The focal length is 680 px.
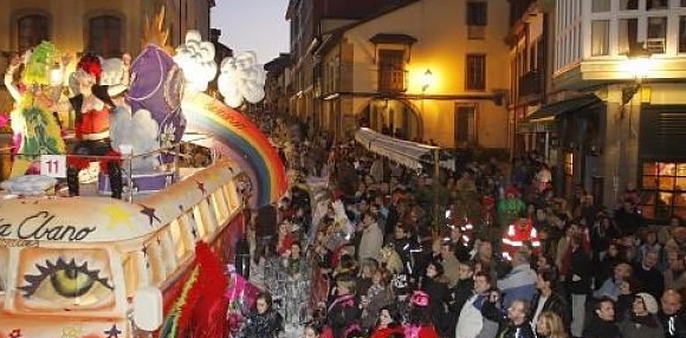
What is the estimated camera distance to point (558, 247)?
11.1 meters

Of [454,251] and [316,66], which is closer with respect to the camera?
[454,251]

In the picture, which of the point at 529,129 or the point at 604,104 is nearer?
the point at 604,104

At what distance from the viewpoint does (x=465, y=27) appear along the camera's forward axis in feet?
112

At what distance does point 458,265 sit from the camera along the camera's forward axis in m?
9.87

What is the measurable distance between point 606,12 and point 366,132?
11.1 meters

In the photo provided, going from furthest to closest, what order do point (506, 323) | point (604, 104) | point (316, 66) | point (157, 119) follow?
point (316, 66) > point (604, 104) > point (157, 119) > point (506, 323)

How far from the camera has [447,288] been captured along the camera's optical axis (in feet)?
28.6

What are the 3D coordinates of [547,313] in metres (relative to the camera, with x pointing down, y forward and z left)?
(1.41, 6.79, -1.98)

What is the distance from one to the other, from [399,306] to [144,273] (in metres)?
3.98

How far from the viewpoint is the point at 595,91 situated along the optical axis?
17117 mm

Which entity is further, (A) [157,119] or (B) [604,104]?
(B) [604,104]

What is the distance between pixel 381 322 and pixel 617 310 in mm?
2846

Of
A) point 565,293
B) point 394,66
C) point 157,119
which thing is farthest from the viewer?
point 394,66

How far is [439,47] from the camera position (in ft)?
113

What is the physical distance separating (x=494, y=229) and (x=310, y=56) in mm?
43195

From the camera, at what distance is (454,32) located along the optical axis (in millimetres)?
34200

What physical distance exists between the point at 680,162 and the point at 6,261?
1533 cm

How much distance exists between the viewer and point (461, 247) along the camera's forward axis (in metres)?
10.6

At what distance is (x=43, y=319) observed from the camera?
19.0ft

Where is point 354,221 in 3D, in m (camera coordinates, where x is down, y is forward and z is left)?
(1.12, 14.60, -0.23)

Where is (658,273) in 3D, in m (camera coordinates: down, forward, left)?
(1.38, 9.30, -4.15)

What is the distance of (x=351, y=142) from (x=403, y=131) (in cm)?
465
